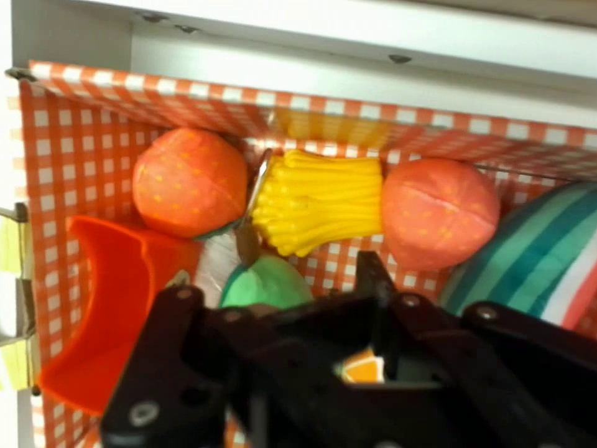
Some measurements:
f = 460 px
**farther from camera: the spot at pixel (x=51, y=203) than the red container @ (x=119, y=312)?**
No.

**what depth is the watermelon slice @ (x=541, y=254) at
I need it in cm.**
Approx. 19.7 cm.

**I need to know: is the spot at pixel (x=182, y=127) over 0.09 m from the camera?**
Yes.

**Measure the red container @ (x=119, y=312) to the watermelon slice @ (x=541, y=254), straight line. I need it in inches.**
Approx. 7.4 in.

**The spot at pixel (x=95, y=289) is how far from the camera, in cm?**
Approx. 19.9 cm.

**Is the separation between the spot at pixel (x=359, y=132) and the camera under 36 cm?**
Yes.

